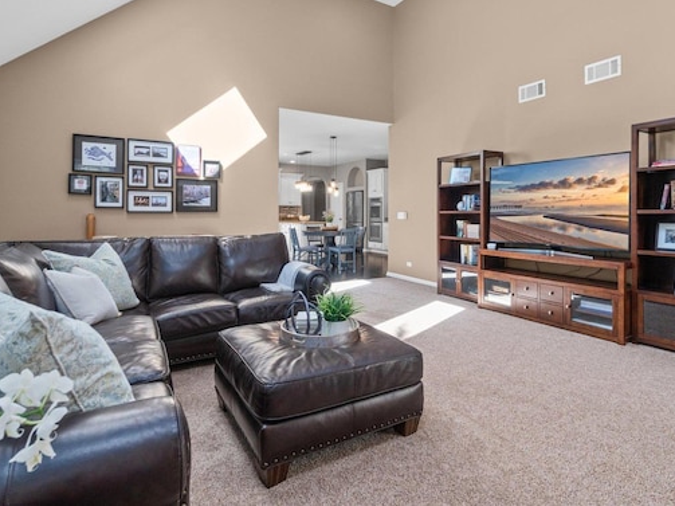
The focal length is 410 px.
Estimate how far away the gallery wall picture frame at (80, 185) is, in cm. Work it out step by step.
Edge pixels: (67, 183), (92, 183)
Physical size ≈ 29.3 cm
Size in the image = 92 - 67 = 25 px
Distance = focal length × physical size / size in the image = 410 × 29.3 / 25 = 480.5 cm
